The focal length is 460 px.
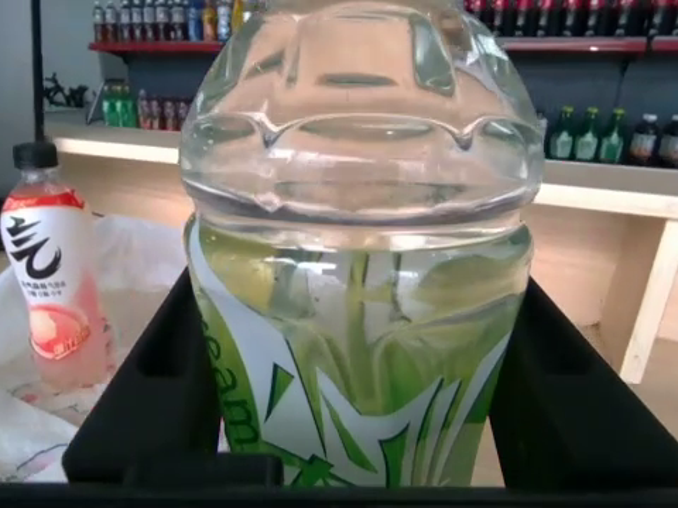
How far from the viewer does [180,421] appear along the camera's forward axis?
70 mm

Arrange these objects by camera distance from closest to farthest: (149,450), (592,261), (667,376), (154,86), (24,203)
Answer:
1. (149,450)
2. (24,203)
3. (667,376)
4. (592,261)
5. (154,86)

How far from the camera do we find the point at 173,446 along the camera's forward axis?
66 millimetres

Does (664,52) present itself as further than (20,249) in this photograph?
Yes

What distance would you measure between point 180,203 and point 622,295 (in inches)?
22.83

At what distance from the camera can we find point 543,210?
0.514 meters

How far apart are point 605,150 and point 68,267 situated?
174.7 centimetres

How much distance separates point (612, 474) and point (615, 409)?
12 mm

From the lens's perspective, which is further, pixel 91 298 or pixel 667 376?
pixel 667 376

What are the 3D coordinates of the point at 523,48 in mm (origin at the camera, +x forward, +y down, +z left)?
(1739, -756, -672)

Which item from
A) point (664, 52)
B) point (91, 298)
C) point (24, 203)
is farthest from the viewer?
point (664, 52)

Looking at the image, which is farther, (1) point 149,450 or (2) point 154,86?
(2) point 154,86

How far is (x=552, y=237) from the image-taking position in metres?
0.522

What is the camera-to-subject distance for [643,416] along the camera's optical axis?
0.073 m

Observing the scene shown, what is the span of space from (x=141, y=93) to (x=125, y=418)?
2.375 meters

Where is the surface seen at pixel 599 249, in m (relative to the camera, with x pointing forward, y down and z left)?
(0.509, -0.005, -0.276)

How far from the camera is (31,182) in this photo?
1.111 feet

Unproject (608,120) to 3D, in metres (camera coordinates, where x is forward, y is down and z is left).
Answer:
(1.779, -0.498, -0.996)

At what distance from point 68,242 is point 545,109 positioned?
1876 mm

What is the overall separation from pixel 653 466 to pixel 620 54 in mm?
1971

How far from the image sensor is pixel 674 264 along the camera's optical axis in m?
0.399

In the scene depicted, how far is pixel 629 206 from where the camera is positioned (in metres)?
0.393

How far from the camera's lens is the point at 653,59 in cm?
166.1
